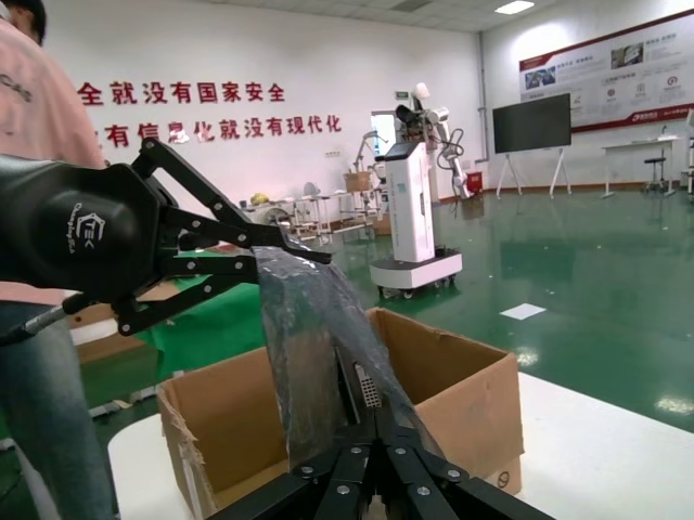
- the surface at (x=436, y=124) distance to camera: 3.15 metres
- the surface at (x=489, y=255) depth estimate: 4.14 metres
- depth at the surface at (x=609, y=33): 5.73 metres
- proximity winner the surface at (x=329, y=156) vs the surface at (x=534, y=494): the surface at (x=534, y=494)
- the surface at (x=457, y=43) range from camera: 7.08 metres
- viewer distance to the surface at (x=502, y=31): 6.72 metres
